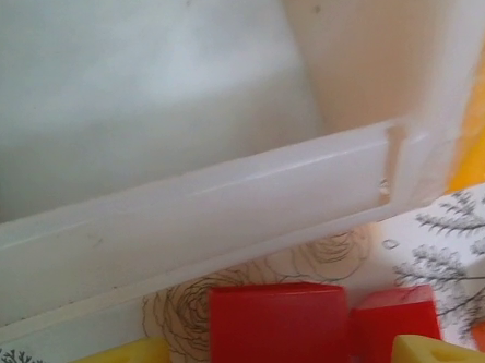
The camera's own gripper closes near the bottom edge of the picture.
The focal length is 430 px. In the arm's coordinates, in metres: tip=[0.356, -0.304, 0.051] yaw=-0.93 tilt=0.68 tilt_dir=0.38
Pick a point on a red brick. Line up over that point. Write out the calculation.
Red brick: at (270, 352)
Going straight down, the gripper lands at: (281, 355)
Error right in the image ≈ -0.002 m
Error up in the image ≈ 0.000 m
Image right, in the arm's axes = (cos(yaw), sin(yaw)) = (cos(-0.93), sin(-0.93)) = (0.598, -0.802)
Image up, in the arm's axes = (-sin(yaw), cos(yaw)) = (0.802, 0.598)
Move = error right · image right + error up · image up = -0.002 · (0.598, -0.802) + 0.000 · (0.802, 0.598) = (-0.001, 0.002) m
Goal = tip + move = (0.356, -0.304) + (-0.001, 0.002) = (0.355, -0.302) m
Length of the move = √((-0.001)² + 0.002²) = 0.002 m
Lined up to begin with (within 0.02 m)? 0.002 < 0.02, so yes
